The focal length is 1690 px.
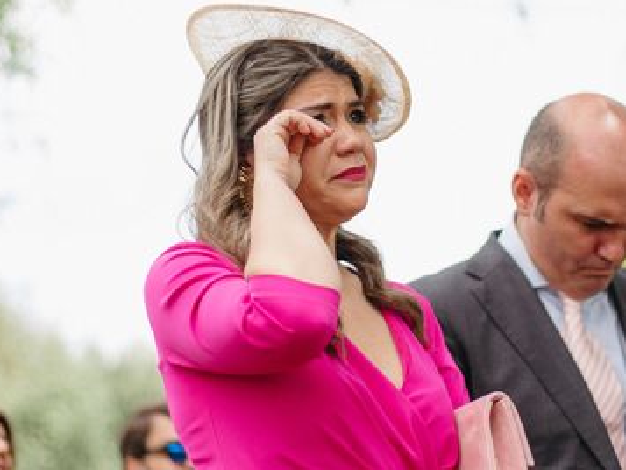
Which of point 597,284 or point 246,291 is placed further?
point 597,284

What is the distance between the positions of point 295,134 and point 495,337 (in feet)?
4.27

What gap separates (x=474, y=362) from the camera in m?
4.16

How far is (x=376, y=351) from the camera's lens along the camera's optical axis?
310cm

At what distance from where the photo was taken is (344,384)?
9.45 ft

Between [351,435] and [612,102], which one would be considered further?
[612,102]

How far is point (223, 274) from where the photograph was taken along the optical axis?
286 cm

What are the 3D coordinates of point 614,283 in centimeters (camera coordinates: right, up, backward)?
(79, -13, -441)

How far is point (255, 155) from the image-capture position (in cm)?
299

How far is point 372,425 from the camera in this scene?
2.90 m

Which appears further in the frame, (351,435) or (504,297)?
(504,297)

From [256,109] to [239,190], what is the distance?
0.16 meters

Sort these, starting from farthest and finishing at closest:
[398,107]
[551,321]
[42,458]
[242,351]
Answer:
1. [42,458]
2. [551,321]
3. [398,107]
4. [242,351]

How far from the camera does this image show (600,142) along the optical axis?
4.20m

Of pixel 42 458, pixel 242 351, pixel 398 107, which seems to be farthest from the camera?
pixel 42 458

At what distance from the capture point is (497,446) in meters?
3.12

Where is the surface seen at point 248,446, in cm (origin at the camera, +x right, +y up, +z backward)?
(-11, -36, -286)

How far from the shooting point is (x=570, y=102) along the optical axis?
4387 millimetres

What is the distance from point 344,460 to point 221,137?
66 cm

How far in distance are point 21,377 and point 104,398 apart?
1.49 metres

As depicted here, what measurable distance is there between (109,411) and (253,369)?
23.2 meters

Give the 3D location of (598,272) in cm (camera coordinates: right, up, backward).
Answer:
(71, -9, -419)

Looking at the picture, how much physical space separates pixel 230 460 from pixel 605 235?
62.4 inches
